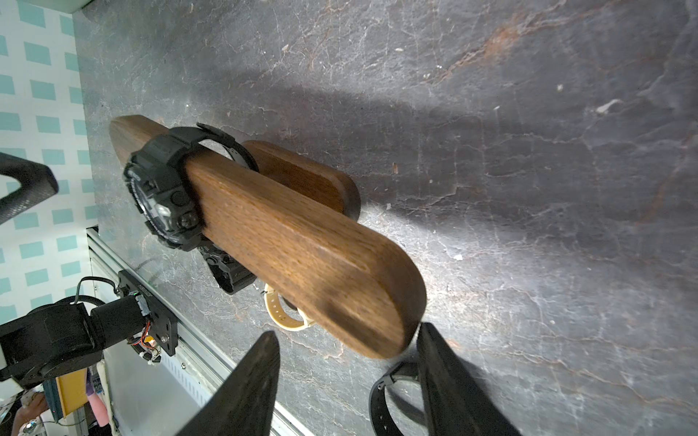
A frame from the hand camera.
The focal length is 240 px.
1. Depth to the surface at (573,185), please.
12.1 centimetres.
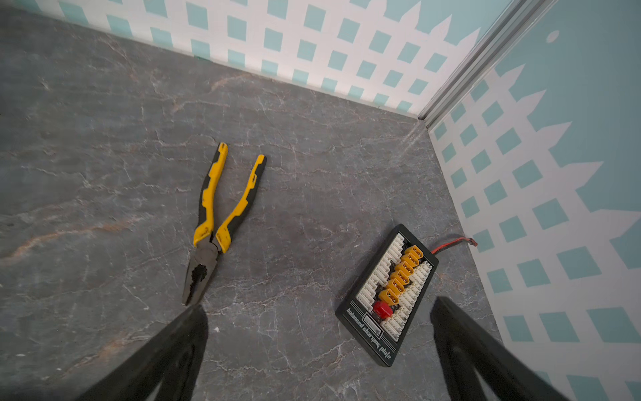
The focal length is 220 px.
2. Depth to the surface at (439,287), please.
30.0 centimetres.
